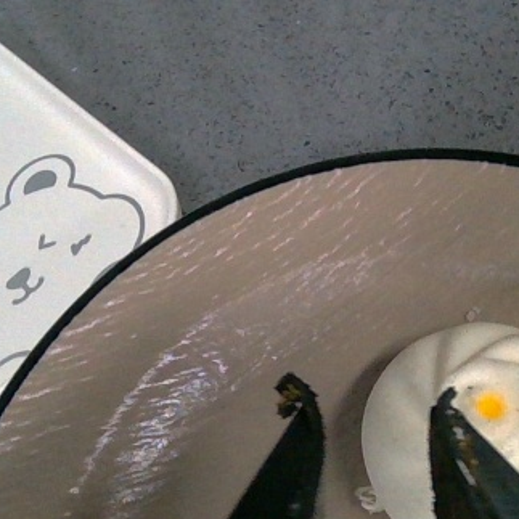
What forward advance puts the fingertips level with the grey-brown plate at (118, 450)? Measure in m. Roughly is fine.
0.05 metres.
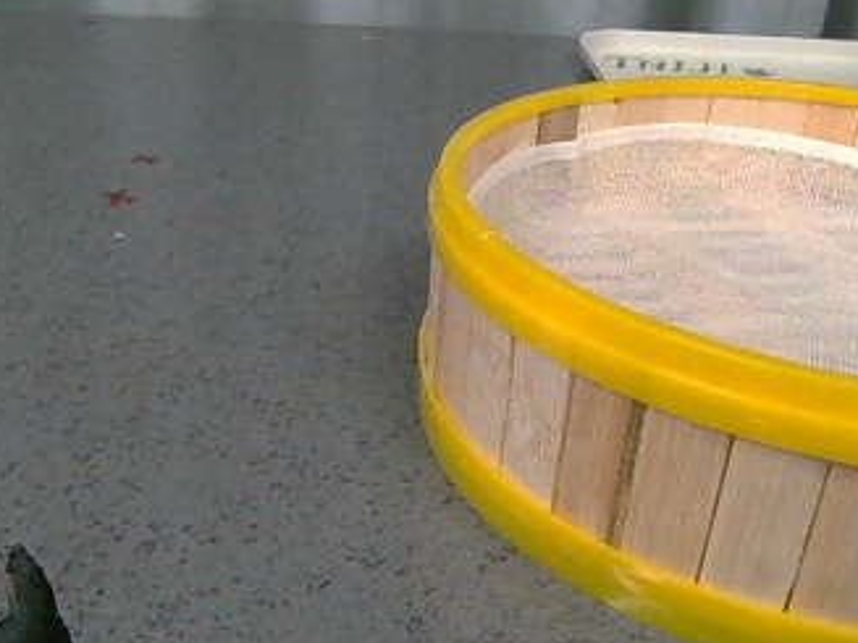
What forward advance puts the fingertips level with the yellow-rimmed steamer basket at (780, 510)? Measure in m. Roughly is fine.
0.08 metres.
